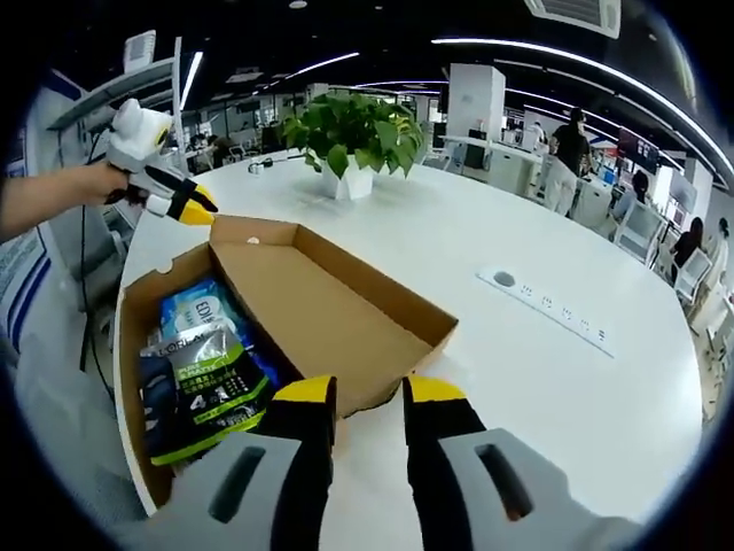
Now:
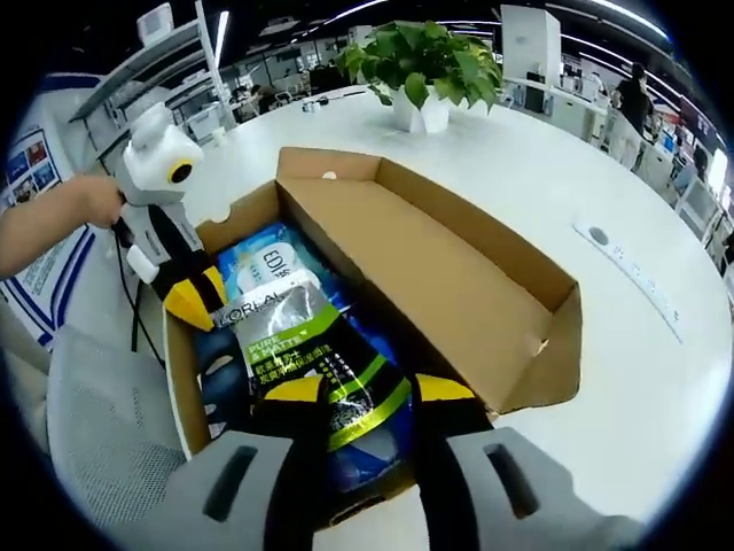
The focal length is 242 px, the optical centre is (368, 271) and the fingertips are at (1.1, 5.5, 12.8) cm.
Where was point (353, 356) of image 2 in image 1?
[249, 378]
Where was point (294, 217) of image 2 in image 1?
[222, 275]
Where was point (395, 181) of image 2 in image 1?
[307, 246]
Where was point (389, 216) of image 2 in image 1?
[297, 276]
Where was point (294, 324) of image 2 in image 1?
[212, 356]
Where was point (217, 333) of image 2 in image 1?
[157, 359]
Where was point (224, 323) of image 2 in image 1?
[162, 353]
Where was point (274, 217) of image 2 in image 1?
[207, 274]
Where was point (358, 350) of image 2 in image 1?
[253, 374]
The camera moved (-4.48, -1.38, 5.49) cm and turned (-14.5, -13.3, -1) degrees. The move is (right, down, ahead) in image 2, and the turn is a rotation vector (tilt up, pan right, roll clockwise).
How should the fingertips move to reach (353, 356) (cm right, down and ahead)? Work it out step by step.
In image 1: (249, 378)
Lens distortion: too large to triangulate
Estimated depth ≈ 14.0 cm
Right of the camera ≈ -0.9 cm
Down from the camera ≈ 5.1 cm
From the fingertips = (right, down, depth) - fingertips = (-0.9, 5.1, 14.0) - (1.1, 5.5, 12.8) = (-2.0, -0.4, 1.2) cm
If I closed now, would that point be between the fingertips? maybe
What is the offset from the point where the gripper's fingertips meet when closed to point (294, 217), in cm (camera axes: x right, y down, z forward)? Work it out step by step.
In image 1: (222, 275)
Lens distortion: too large to triangulate
Estimated depth ≈ 25.1 cm
Right of the camera ≈ -8.1 cm
Down from the camera ≈ -5.9 cm
From the fingertips = (right, down, depth) - fingertips = (-8.1, -5.9, 25.1) - (1.1, 5.5, 12.8) = (-9.2, -11.4, 12.3) cm
If I closed now, would that point be between the fingertips? no
